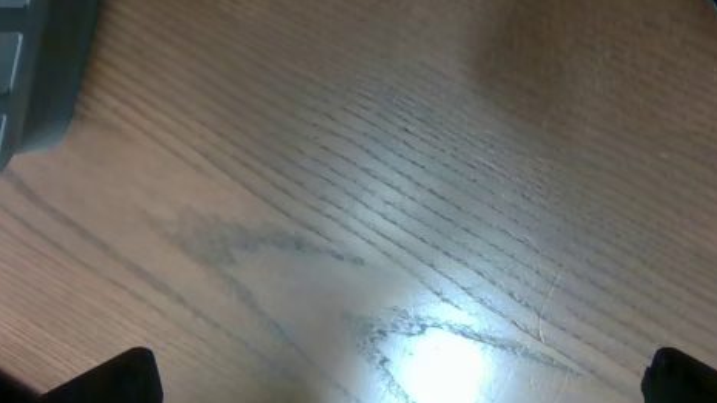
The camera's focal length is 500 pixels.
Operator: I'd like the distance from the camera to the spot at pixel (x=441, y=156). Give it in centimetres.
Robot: approx. 20.5 centimetres
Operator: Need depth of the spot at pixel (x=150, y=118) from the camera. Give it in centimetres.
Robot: approx. 24.6 centimetres
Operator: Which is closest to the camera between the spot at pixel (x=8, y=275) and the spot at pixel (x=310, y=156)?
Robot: the spot at pixel (x=310, y=156)
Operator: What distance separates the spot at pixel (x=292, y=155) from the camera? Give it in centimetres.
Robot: approx. 22.7 centimetres
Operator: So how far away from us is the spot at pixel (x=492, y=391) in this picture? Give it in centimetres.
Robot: approx. 22.8 centimetres
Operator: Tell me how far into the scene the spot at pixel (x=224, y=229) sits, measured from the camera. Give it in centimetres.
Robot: approx. 25.1 centimetres
